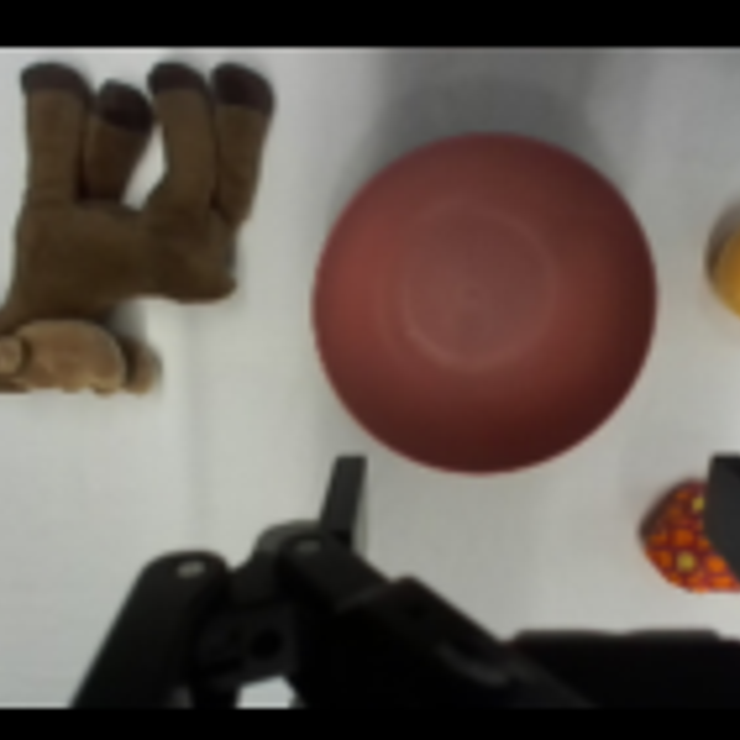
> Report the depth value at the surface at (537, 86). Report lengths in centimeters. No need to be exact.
34 centimeters
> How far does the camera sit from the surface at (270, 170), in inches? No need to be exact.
15 inches
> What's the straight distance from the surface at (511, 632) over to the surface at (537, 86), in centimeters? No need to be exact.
36 centimeters
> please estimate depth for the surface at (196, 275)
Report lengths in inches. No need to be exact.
14 inches
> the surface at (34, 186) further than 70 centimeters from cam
No
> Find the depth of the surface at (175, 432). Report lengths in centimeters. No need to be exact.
42 centimeters
